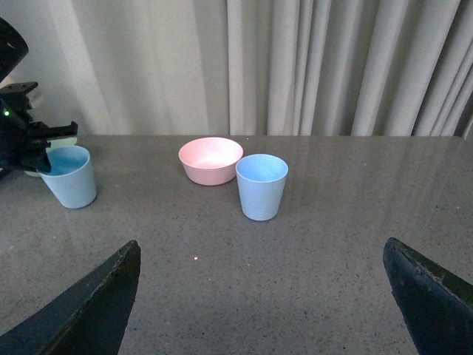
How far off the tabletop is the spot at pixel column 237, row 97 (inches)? It's 3.9 inches up.
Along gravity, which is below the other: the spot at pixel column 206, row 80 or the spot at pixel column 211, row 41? It's the spot at pixel column 206, row 80.
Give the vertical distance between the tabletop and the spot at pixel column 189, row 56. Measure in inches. Its height is 7.2 inches.
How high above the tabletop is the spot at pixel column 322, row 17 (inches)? It's 10.2 inches up.
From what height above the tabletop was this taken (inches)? It's 12.2 inches up.
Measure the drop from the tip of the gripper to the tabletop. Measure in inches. I'd estimate 9.2 inches.
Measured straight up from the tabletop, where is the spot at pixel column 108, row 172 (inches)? Its height is 0.0 inches.
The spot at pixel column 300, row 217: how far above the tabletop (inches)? It's 0.0 inches up.
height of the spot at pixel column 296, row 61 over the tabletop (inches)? Its height is 7.0 inches.
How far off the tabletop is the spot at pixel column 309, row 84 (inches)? Its height is 5.1 inches.
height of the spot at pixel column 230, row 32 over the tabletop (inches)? Its height is 9.2 inches.
